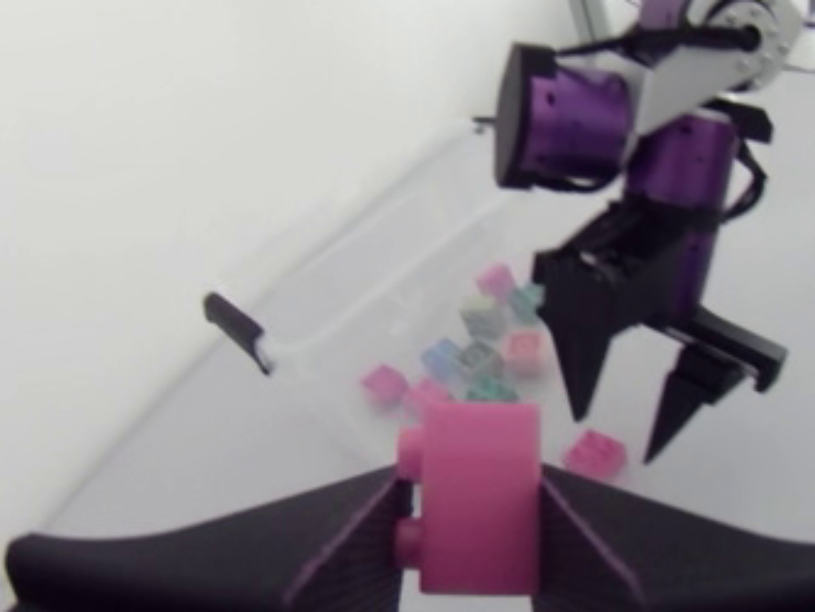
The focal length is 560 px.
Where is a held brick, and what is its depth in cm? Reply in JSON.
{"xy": [485, 498], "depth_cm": 9.4}
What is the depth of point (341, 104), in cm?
81.2
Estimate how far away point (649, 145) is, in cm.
23.9
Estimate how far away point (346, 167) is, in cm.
84.1
